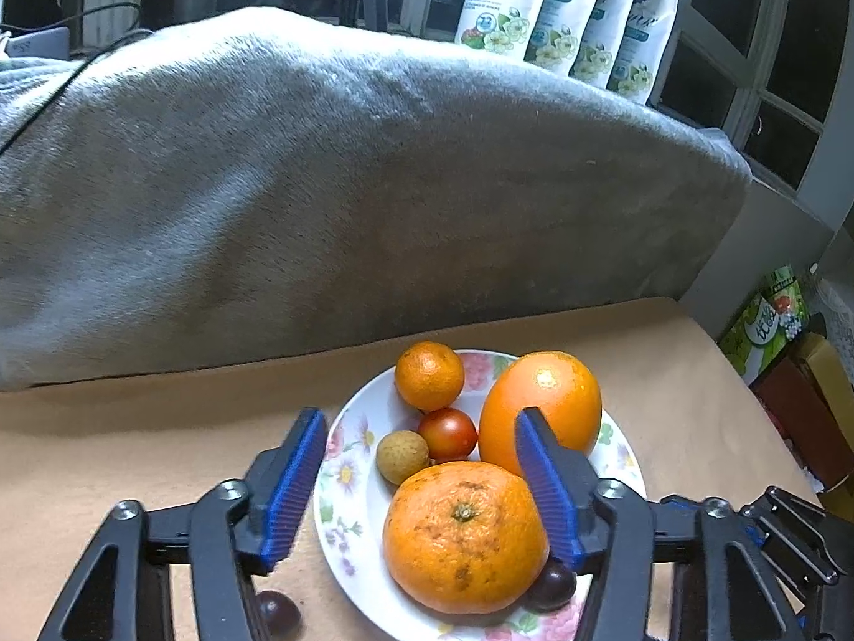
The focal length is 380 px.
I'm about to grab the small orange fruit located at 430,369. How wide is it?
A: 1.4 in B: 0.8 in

A: 1.4 in

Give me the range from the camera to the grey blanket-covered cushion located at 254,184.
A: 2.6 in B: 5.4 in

B: 5.4 in

